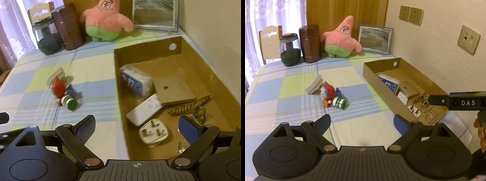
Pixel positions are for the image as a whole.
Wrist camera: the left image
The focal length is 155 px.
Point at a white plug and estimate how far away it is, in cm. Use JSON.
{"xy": [153, 133], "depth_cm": 27.5}
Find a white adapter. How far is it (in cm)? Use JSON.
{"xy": [144, 112], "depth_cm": 31.5}
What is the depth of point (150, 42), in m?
0.44
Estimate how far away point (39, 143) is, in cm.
6.1
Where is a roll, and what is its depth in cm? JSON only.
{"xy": [69, 101], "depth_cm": 35.7}
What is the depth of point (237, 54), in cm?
29.6
